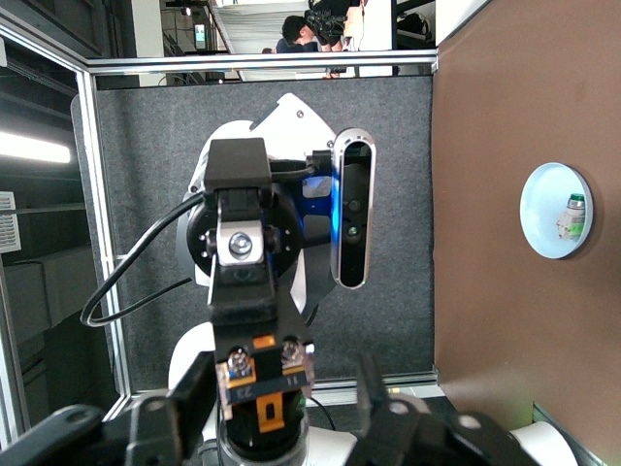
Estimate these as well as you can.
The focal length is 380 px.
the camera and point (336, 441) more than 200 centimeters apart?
no

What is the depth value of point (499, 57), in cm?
89.9 centimeters

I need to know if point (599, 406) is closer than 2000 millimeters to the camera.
yes

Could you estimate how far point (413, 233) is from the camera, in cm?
140.3 centimeters

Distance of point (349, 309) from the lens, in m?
1.444 meters

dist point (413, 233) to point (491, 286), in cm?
44.5 centimeters

